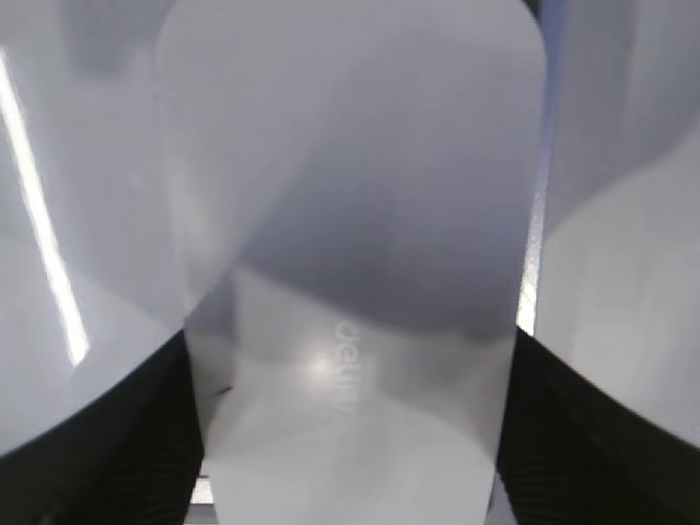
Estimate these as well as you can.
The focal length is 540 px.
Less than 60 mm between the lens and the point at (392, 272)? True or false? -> False
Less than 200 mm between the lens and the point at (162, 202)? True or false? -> True
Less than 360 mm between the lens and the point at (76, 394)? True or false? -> True
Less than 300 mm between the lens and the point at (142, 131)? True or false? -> True
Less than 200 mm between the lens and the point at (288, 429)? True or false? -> True
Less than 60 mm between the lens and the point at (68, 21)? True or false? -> False
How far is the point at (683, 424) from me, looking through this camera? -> ~163 mm
